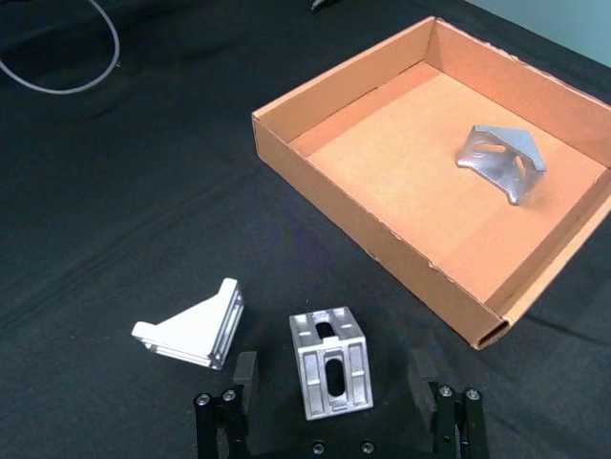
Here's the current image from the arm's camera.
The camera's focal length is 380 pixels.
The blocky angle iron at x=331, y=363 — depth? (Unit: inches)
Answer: 7.4 in
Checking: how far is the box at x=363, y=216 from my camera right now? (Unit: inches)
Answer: 8.6 in
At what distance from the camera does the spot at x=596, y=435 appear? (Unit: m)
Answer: 0.188 m
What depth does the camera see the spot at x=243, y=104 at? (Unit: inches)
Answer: 12.6 in
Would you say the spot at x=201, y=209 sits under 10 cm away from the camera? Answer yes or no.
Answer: no
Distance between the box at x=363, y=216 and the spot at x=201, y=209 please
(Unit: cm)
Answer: 11.2 cm
